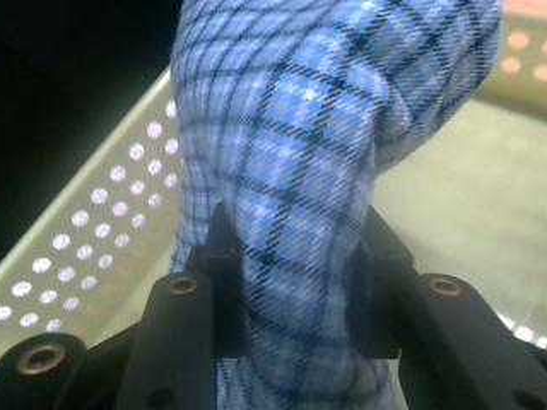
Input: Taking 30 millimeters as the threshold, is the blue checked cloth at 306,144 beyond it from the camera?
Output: Yep
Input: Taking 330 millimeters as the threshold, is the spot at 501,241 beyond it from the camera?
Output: Nope
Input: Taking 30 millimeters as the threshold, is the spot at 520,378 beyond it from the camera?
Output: Yep
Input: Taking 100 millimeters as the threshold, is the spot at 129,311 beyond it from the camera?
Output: Yep
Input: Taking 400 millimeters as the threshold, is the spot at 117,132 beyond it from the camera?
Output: Nope
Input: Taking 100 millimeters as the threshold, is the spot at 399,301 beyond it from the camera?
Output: Nope
